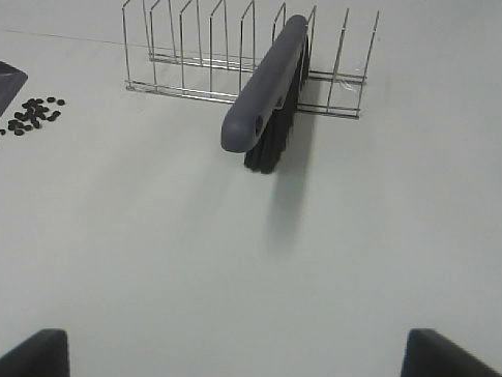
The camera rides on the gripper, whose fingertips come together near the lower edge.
Tell me if the tool tip is pointed at the brush with no more than 3 cm of miss.
(A) Yes (B) No
B
What's the forward offset of the brush from the fingertips along the tool axis?
(A) 35 cm (B) 13 cm (C) 8 cm (D) 21 cm
A
